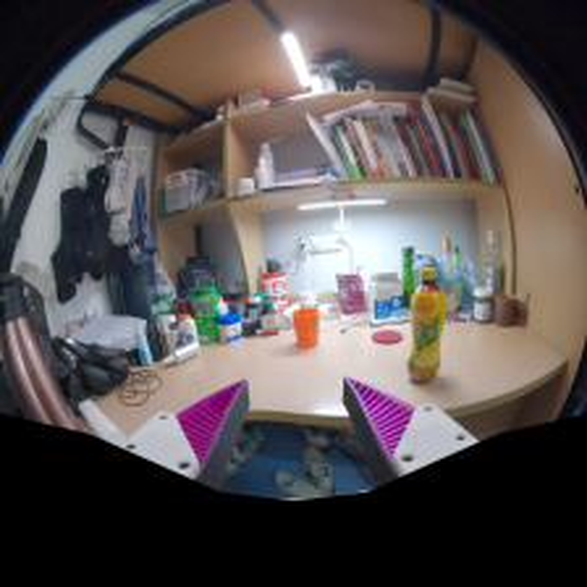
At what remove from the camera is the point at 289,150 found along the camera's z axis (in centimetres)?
98.1

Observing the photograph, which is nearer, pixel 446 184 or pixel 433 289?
pixel 433 289

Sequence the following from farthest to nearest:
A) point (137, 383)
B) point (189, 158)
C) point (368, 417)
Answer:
point (189, 158), point (137, 383), point (368, 417)

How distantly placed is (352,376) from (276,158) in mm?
1038

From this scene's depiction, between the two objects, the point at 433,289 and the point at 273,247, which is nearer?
the point at 433,289

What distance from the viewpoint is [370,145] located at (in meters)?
0.61

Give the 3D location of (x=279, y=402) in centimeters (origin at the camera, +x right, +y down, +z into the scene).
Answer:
(-2.8, 19.6, 37.5)

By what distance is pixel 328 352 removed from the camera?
1.868 ft

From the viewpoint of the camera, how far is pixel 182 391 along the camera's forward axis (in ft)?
1.34

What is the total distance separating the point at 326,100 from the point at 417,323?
770 mm

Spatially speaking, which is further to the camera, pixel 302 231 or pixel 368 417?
pixel 302 231

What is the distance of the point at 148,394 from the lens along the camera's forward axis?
14.74 inches

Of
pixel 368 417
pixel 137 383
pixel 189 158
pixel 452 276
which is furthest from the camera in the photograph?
pixel 189 158

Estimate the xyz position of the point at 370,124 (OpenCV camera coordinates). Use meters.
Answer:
(0.258, -0.571, 0.588)

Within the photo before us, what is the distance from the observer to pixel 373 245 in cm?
98.9

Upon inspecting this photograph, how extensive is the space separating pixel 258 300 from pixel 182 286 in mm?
351

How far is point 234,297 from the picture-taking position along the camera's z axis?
829 millimetres

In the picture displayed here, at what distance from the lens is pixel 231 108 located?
0.66m

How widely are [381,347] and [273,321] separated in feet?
1.14

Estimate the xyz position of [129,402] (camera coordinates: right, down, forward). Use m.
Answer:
(-0.348, 0.232, 0.340)

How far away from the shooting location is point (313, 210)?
3.384 ft

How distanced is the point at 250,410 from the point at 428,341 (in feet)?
1.08

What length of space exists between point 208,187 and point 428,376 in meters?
0.96
